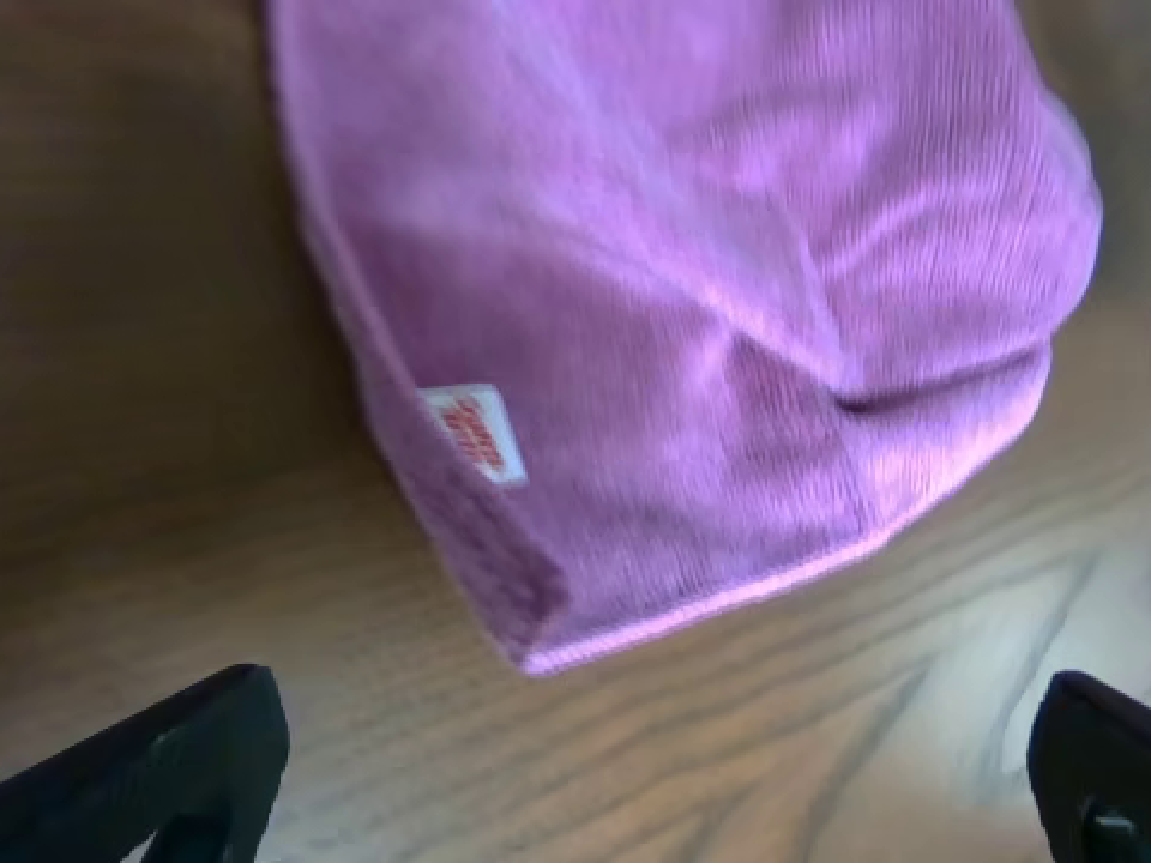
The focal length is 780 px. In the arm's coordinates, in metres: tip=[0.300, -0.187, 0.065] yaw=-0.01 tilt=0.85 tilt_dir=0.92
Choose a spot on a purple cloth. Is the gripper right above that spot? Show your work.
Purple cloth: pixel (710, 219)
Spot straight below the gripper: (430, 654)
Gap right in the picture ≈ 0.060 m
Gap up in the picture ≈ 0.105 m
Picture right, in the arm's axes = (cos(yaw), sin(yaw)) = (cos(-0.01), sin(-0.01)) = (1.000, -0.010)
Picture up, in the arm's axes = (-sin(yaw), cos(yaw)) = (0.010, 1.000)
Move = gap right × picture right + gap up × picture up = 0.060 × (1.000, -0.010) + 0.105 × (0.010, 1.000) = (0.061, 0.104) m
New position = tip + move = (0.300, -0.187) + (0.061, 0.104) = (0.361, -0.083) m
Distance to move = √(0.061² + 0.104²) = 0.121 m
Lined up (within 0.02 m)? 0.121 ≥ 0.02, so no
